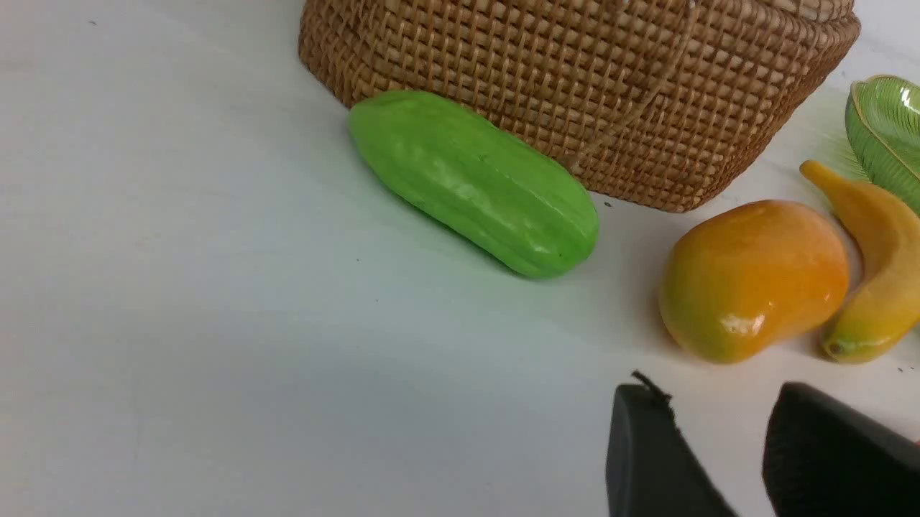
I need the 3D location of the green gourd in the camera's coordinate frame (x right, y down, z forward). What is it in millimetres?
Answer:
(-4, -42, 272)
